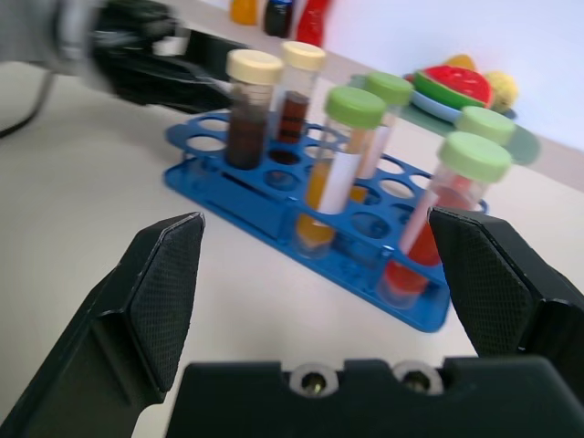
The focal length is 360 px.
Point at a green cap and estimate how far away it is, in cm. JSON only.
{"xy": [475, 157], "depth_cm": 18.3}
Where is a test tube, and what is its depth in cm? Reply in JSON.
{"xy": [254, 70], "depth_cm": 21.6}
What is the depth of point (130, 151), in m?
0.321
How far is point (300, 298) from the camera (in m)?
0.237
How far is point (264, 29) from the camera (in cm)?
80.6
